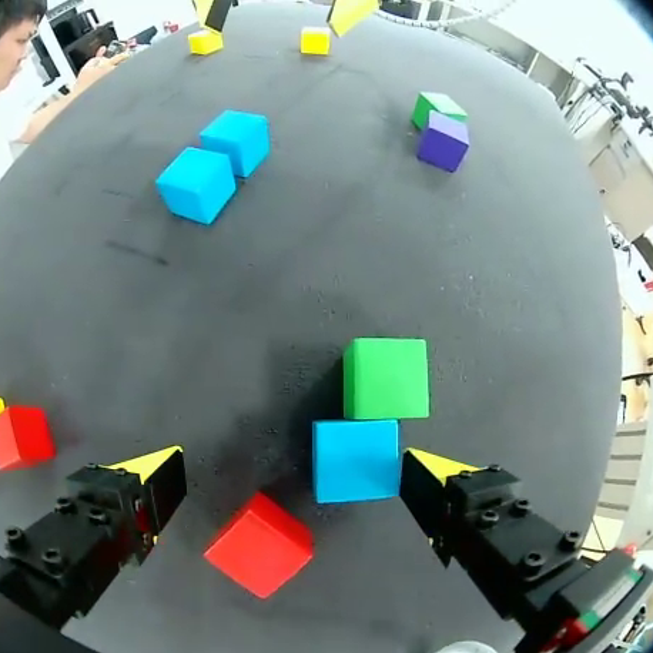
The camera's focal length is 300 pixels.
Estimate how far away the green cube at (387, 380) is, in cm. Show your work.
Real size ≈ 3.0 cm
Opposite edges: (387, 338), (387, 418)
Apparent size = 418 − 338 = 80 px
Distance from the camera = focal length × real size / apparent size = 300 × 3.0 / 80 = 11.2 cm
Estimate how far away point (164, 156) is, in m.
0.17
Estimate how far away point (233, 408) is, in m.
0.13
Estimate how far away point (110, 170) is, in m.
0.17
